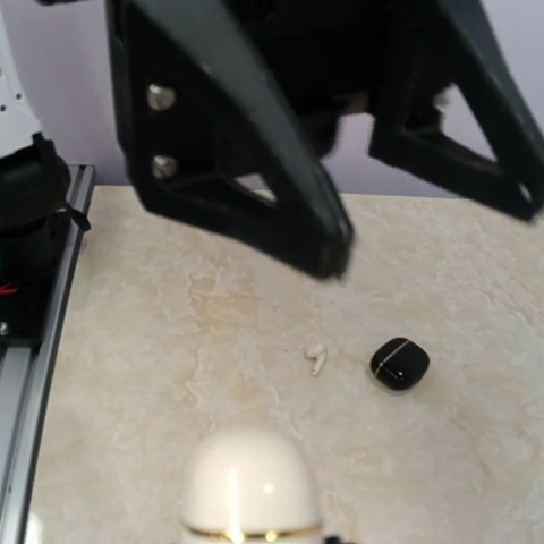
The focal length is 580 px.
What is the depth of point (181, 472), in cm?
42.5
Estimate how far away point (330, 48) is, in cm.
16.7
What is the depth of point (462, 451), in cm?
45.6
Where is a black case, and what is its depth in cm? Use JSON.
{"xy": [398, 364], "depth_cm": 49.4}
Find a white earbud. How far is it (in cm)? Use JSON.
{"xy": [315, 358], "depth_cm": 52.3}
